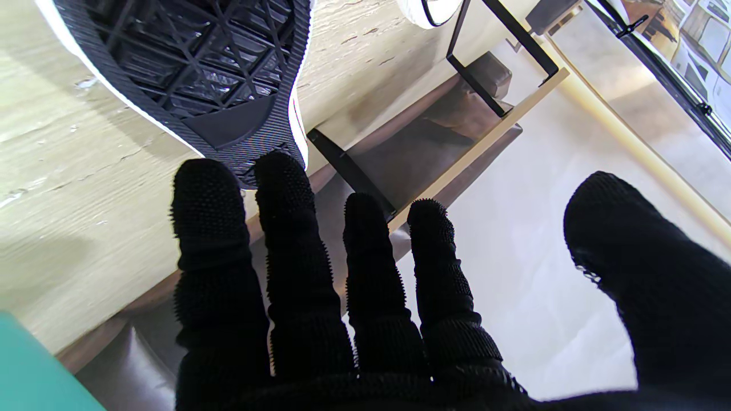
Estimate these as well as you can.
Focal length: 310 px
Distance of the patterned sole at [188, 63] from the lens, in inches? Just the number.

4.6

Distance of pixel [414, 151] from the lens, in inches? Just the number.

24.9

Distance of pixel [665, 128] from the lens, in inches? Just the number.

34.3

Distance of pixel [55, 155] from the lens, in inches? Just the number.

6.5

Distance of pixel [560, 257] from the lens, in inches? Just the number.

25.0

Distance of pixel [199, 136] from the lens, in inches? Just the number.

6.2

